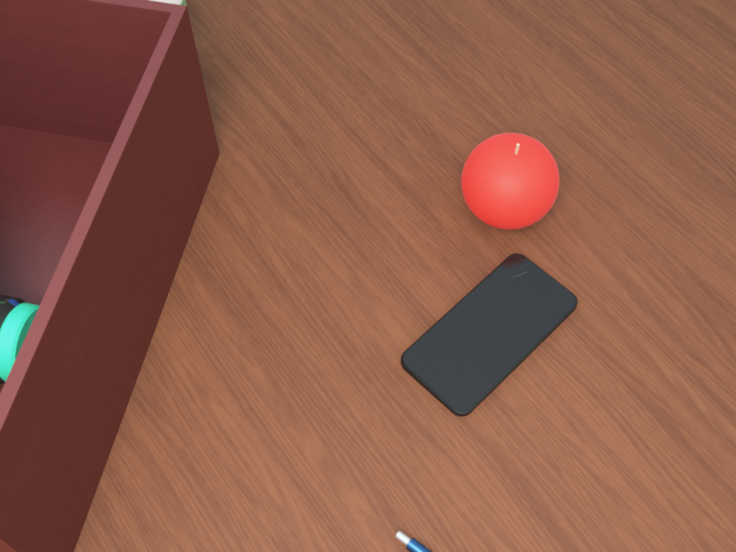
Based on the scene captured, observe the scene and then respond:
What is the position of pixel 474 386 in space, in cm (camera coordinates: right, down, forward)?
(8.0, 8.3, 67.3)

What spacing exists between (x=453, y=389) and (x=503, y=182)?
16.6 cm

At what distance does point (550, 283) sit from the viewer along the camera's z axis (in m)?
0.720

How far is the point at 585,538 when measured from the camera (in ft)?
2.041

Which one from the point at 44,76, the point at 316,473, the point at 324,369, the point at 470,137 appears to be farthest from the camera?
the point at 470,137

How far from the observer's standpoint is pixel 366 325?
0.709 metres

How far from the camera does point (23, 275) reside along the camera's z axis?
72.9 cm

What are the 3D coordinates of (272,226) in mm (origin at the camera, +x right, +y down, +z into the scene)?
(-81, -42, 759)

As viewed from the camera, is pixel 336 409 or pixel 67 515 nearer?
pixel 67 515

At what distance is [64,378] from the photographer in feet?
1.815

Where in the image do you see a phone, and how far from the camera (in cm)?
(488, 334), 69.6 cm

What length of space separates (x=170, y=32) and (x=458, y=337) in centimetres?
31.1

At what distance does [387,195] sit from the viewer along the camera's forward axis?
0.775 meters

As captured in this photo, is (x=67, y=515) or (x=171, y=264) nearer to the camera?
(x=67, y=515)

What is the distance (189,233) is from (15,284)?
0.474ft

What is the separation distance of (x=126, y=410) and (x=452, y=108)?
0.396 m

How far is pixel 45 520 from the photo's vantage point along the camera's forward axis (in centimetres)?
56.1

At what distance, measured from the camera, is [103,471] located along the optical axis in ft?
2.122
